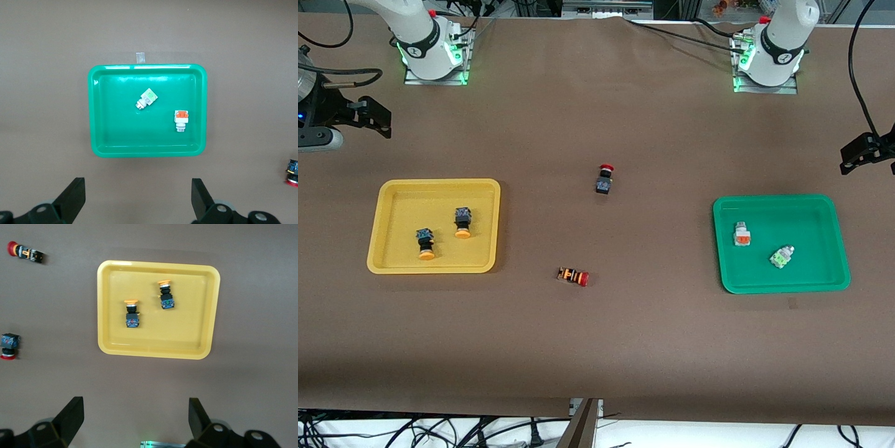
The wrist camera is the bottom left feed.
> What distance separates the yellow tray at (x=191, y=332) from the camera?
551 mm
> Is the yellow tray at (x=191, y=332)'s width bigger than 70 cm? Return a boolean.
false
